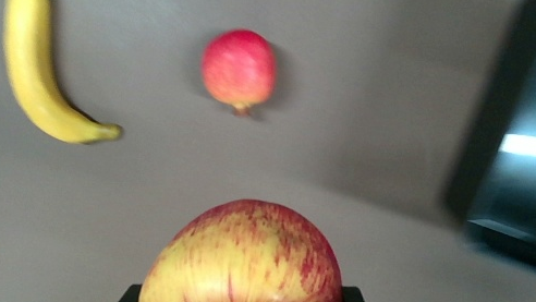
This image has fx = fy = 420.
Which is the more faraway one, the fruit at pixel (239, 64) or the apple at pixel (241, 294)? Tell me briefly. the fruit
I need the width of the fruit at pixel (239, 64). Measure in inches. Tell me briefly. About 2.9 in, judging by the image.
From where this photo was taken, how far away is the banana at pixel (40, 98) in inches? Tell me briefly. Depth: 17.9 in.
